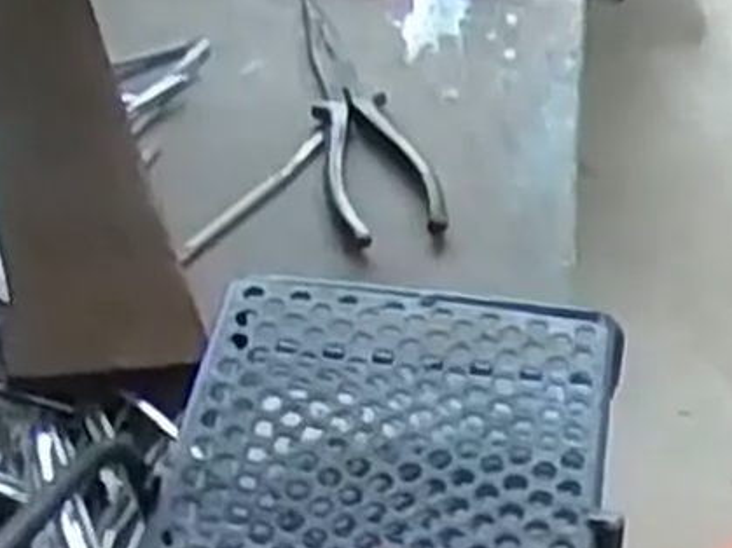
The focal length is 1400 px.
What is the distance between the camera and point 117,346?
0.591 meters

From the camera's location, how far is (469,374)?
0.495 m

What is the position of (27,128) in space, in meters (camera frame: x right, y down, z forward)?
(-0.156, -0.067, 0.656)

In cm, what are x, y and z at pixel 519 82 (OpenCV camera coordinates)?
(7.8, -9.7, 71.1)

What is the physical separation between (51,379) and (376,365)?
0.152m

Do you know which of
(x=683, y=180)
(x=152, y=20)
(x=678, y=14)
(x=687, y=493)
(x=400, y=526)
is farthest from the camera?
(x=678, y=14)

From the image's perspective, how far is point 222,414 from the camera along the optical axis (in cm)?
48.9

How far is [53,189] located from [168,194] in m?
0.054

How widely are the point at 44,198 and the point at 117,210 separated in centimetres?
3.2

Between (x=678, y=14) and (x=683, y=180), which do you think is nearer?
(x=683, y=180)

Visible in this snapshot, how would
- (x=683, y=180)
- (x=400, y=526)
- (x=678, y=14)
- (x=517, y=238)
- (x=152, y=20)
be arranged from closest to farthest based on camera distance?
(x=400, y=526)
(x=517, y=238)
(x=152, y=20)
(x=683, y=180)
(x=678, y=14)

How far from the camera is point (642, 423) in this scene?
3.913 ft

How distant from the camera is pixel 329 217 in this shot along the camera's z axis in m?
0.654

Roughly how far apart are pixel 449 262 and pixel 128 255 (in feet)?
0.474

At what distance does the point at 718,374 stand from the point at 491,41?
0.620m

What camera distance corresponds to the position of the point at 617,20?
1547mm

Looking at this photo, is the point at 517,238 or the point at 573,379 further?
the point at 517,238

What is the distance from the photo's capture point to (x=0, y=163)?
2.104 ft

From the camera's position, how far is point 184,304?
0.615m

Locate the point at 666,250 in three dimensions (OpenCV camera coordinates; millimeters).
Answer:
(287, -23, 1331)

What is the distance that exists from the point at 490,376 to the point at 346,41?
11.60 inches

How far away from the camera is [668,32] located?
151.6cm

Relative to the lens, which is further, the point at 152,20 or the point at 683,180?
the point at 683,180
